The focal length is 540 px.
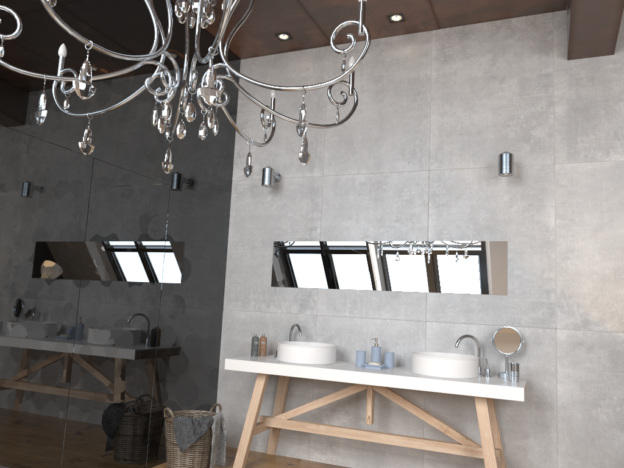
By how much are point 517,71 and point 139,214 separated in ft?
9.45

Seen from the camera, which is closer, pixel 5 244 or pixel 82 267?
pixel 5 244

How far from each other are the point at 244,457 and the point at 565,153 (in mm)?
3070

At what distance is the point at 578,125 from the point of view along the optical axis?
3.73 m

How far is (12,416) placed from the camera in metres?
2.78

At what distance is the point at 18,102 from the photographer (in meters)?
2.83

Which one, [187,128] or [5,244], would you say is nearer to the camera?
[5,244]

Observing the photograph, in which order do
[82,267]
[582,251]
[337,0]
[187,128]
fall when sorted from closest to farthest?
[82,267] < [582,251] < [337,0] < [187,128]

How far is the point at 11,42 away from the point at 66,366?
70.2 inches

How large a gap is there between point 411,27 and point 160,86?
1.97 meters

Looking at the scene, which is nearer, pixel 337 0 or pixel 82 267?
pixel 82 267

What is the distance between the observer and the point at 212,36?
14.8ft

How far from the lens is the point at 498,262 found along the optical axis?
150 inches

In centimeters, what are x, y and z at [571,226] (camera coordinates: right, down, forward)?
(176, -5, 365)

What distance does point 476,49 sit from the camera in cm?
408

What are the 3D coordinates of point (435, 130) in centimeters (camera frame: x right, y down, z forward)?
(94, -79, 412)

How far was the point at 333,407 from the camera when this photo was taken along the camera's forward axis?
412 cm

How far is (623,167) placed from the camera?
358cm

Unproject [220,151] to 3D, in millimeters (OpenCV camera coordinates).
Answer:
(-777, -704, 4609)

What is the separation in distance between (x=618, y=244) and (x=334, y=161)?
6.96ft

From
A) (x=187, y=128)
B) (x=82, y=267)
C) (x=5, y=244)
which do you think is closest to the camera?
(x=5, y=244)

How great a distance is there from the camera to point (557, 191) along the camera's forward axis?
3722 mm

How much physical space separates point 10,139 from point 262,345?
2.27 meters
